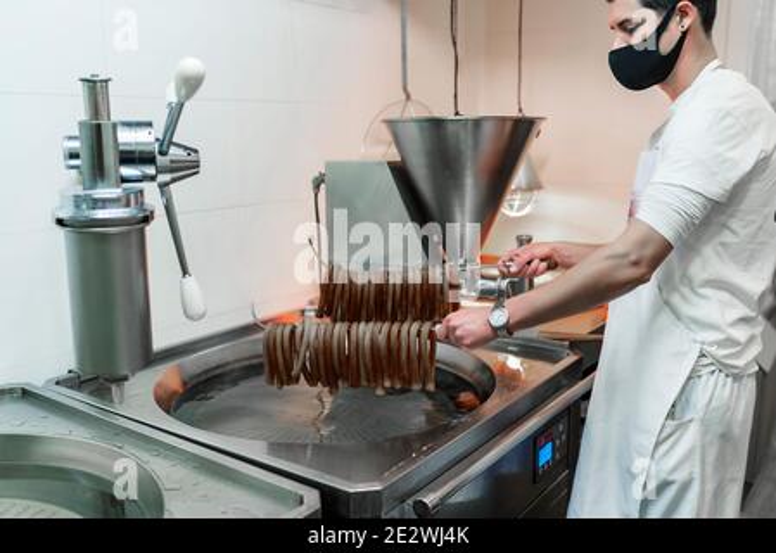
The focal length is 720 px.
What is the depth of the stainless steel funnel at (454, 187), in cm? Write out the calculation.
Edges: (383, 120), (545, 119)
Real size: about 33.2 cm
Size in the image = sqrt((545 - 383)^2 + (120 - 119)^2) = 162 px
Depth = focal length * real size / size in the image = 720 * 33.2 / 162 = 147.6 cm
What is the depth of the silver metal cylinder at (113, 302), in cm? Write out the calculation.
Edges: (104, 228), (113, 380)
Real size: about 18.6 cm
Size in the image = sqrt((113 - 104)^2 + (380 - 228)^2) = 152 px
Depth = focal length * real size / size in the image = 720 * 18.6 / 152 = 88.1 cm
